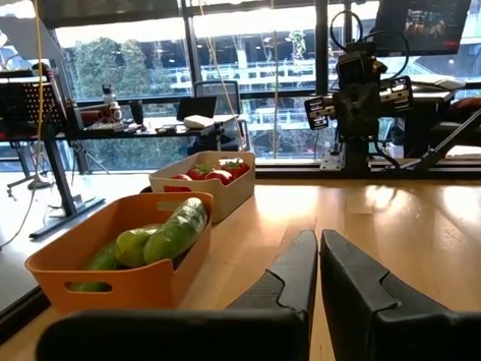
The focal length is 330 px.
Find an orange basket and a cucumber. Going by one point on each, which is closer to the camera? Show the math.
Orange basket: at (149, 286), depth ≈ 31.5 cm
Cucumber: at (175, 237), depth ≈ 35.3 cm
Compare the depths: 31.5 < 35.3
Closer: orange basket
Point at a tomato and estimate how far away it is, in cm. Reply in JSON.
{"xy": [218, 174], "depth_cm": 61.6}
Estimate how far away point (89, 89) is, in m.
3.426
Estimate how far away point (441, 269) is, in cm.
40.7
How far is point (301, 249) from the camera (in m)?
0.086
